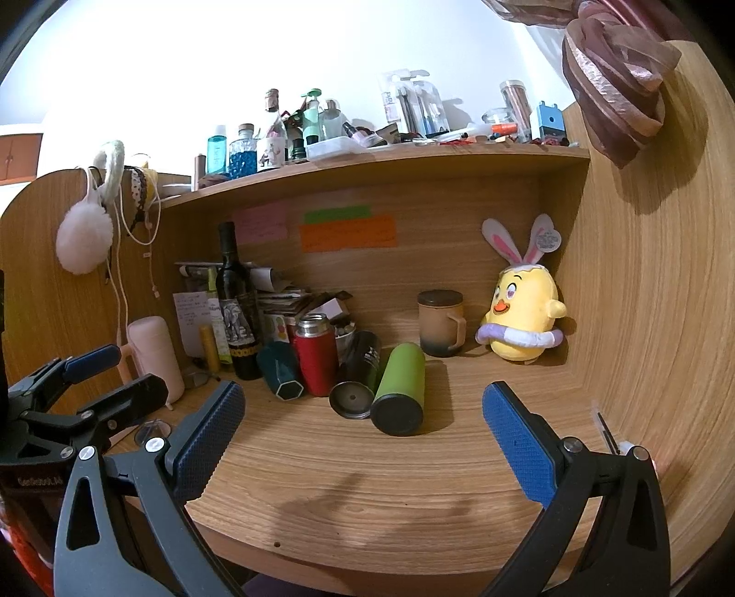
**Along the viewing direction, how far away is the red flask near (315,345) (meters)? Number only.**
0.412

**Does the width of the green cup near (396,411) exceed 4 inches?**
No.

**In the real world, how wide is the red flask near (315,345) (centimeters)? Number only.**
6.0

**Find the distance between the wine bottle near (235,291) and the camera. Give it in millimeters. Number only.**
463

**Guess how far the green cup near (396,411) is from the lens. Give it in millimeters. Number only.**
322

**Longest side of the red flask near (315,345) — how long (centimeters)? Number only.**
13.2

